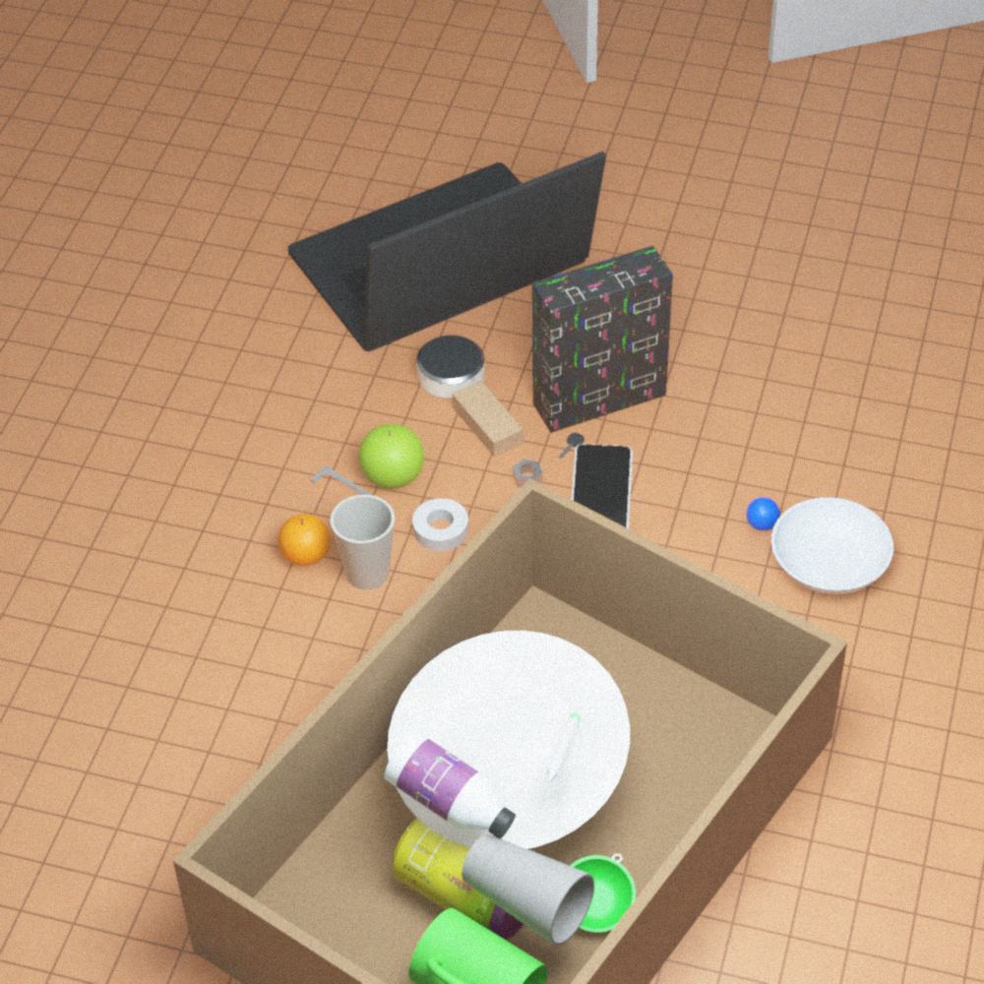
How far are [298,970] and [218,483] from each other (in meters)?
0.747

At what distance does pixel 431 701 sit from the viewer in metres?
2.399

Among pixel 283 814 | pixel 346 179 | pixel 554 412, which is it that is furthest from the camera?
pixel 346 179

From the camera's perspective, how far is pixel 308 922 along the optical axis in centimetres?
233.9

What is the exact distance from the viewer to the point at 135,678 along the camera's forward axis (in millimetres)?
2554

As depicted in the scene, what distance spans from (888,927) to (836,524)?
0.530 meters

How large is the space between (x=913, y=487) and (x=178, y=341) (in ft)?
3.083

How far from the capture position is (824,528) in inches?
105.07

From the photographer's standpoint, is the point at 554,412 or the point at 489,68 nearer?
the point at 554,412

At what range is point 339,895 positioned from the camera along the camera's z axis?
2.359m

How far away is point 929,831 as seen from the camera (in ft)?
7.878

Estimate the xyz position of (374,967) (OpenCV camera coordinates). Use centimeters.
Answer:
(-11.9, 48.0, 230.3)

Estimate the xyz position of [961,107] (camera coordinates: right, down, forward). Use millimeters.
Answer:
(656, -537, 3189)

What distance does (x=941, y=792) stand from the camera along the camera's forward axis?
2.434 m

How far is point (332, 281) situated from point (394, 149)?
0.944 feet

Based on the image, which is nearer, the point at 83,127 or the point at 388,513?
the point at 388,513

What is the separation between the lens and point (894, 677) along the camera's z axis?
8.319 feet

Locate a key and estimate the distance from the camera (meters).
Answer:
[572,443], 2.775 meters
